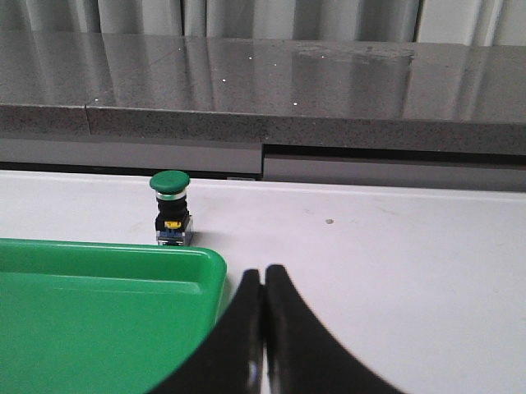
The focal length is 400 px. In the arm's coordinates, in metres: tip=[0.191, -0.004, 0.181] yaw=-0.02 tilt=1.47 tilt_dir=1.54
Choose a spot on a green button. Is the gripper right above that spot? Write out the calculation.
Green button: at (165, 180)
Going straight down, the gripper lands: below the picture
Offset right in the picture ≈ -0.092 m
Offset up in the picture ≈ 0.259 m
Picture right, in the arm's axes = (cos(yaw), sin(yaw)) = (cos(-0.02), sin(-0.02)) = (1.000, -0.020)
Picture up, in the arm's axes = (-sin(yaw), cos(yaw)) = (0.020, 1.000)
Move = offset right * picture right + offset up * picture up = -0.092 * (1.000, -0.020) + 0.259 * (0.020, 1.000) = (-0.087, 0.261) m
Goal = tip + move = (0.191, -0.004) + (-0.087, 0.261) = (0.104, 0.257) m
Length of the move = sqrt((-0.087)^2 + 0.261^2) = 0.275 m
Lined up (within 0.02 m)? 0.275 >= 0.02, so no
